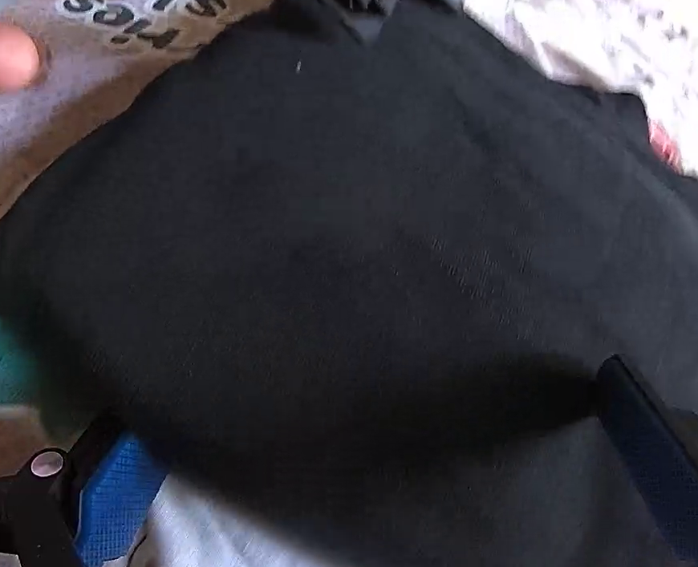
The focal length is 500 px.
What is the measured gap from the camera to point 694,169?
0.844 feet

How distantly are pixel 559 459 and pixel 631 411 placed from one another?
0.02 meters

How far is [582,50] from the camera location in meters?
0.27

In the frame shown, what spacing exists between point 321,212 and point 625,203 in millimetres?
106

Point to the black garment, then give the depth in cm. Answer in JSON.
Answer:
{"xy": [403, 259], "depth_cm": 11.2}

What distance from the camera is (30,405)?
94mm

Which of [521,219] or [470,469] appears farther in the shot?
[521,219]

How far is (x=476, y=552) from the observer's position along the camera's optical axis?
3.53 inches

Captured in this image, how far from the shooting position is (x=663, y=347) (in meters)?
0.12

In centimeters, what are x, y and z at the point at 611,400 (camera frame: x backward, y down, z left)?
(-9.9, 2.8, -5.9)

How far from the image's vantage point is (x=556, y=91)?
0.18 meters

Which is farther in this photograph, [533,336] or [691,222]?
[691,222]

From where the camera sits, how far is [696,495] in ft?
0.20

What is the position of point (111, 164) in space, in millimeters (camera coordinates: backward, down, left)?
(-105, -26, 57)

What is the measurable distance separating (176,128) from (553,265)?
0.338 ft

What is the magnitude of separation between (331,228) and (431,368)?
0.124 feet

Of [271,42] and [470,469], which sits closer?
[470,469]

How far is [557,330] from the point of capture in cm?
11.3
